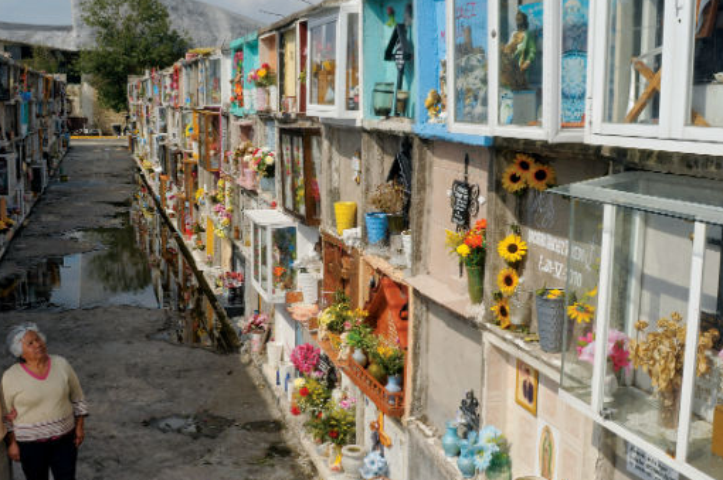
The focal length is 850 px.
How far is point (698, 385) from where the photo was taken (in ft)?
16.9

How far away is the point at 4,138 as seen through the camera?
31972 millimetres

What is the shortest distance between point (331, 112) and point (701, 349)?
27.0ft

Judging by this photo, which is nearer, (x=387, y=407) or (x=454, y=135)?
(x=454, y=135)

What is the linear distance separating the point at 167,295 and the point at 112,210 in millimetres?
19870

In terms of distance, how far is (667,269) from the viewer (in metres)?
5.71

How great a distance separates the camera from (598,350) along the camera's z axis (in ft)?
19.4

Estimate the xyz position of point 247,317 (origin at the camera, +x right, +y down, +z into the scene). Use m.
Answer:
(-2.75, 1.88, 20.51)

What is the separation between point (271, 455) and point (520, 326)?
717 cm

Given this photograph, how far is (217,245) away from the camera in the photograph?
2707 centimetres

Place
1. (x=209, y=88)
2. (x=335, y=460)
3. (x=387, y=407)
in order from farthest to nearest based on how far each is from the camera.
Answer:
1. (x=209, y=88)
2. (x=335, y=460)
3. (x=387, y=407)

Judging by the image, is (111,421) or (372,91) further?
(111,421)

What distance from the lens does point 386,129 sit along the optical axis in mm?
10769

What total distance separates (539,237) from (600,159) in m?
1.26

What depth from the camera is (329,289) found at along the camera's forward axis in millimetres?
13955

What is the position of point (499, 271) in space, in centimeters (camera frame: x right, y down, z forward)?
(133, 30, 824)

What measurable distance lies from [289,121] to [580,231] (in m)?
10.6

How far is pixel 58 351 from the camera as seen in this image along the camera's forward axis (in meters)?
18.7

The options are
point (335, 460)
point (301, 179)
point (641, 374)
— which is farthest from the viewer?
point (301, 179)

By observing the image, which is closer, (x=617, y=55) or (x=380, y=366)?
(x=617, y=55)

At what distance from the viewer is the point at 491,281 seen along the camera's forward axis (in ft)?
27.3

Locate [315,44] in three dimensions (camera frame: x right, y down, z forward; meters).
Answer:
(-0.74, -3.12, 13.54)

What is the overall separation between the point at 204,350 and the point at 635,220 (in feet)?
48.4
